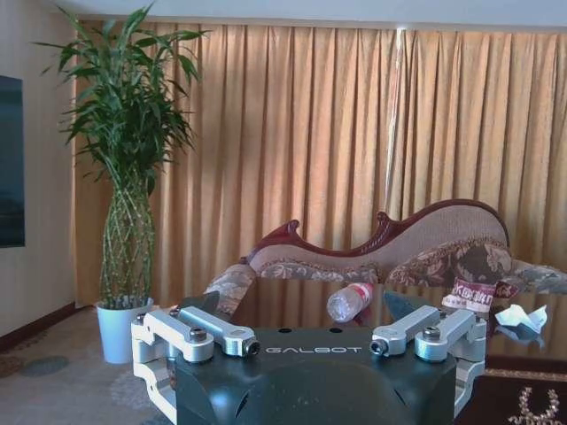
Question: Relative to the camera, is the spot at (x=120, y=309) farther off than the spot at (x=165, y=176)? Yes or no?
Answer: No.

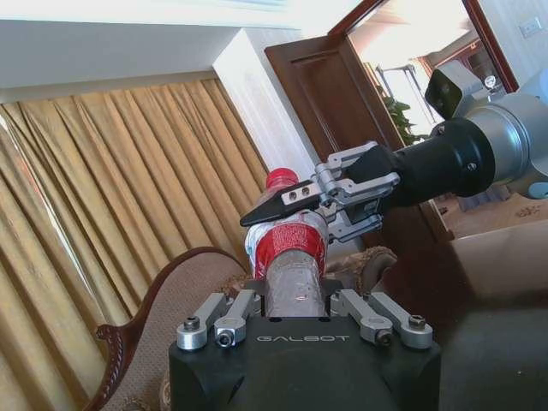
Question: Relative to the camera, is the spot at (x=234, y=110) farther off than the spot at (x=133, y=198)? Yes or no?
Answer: Yes.

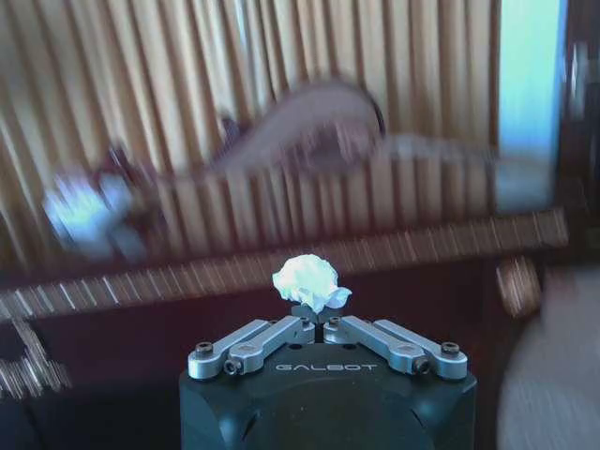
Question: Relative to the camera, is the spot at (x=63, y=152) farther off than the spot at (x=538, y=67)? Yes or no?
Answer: Yes.

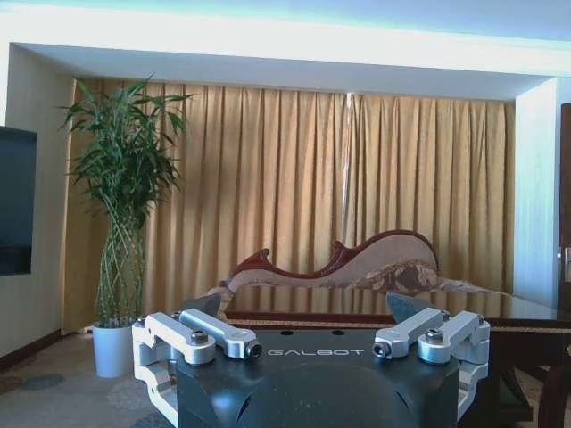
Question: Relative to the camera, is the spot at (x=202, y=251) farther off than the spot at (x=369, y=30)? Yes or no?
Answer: Yes.

